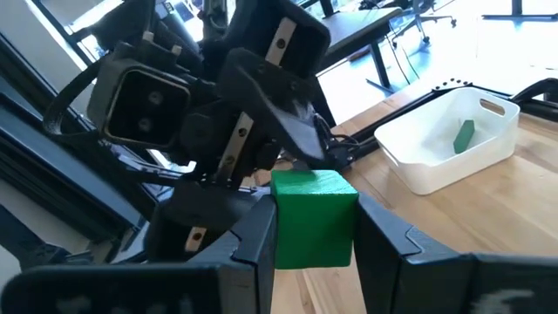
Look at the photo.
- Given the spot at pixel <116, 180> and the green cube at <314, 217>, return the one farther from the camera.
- The spot at pixel <116, 180>
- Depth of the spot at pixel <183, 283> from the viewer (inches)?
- About 1.4 inches
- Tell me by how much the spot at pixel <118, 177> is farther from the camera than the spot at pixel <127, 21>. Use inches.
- About 12.6 inches
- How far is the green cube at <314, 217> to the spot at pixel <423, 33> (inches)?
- About 144.9 inches
